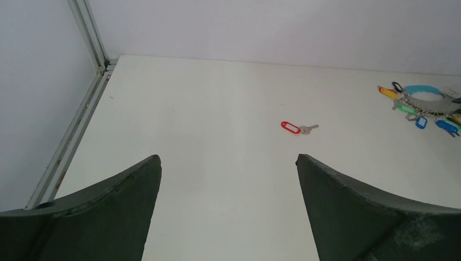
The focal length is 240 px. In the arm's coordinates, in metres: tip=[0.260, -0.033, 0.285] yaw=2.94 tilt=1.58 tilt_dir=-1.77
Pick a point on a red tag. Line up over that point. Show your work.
Red tag: at (293, 129)
Spot straight below the gripper: (214, 258)
Error right in the picture ≈ 0.175 m
Error up in the picture ≈ 0.275 m
Picture right, in the arm's axes = (cos(yaw), sin(yaw)) = (cos(2.94), sin(2.94)) = (-0.980, 0.200)
Picture up, in the arm's axes = (-sin(yaw), cos(yaw)) = (-0.200, -0.980)
Move = error right × picture right + error up × picture up = 0.175 × (-0.980, 0.200) + 0.275 × (-0.200, -0.980) = (-0.226, -0.235) m
Target = tip + move = (0.260, -0.033) + (-0.226, -0.235) = (0.034, -0.268) m
Distance to move = √((-0.226)² + (-0.235)²) = 0.326 m
Lined up before moving (within 0.02 m)? 0.326 ≥ 0.02, so no
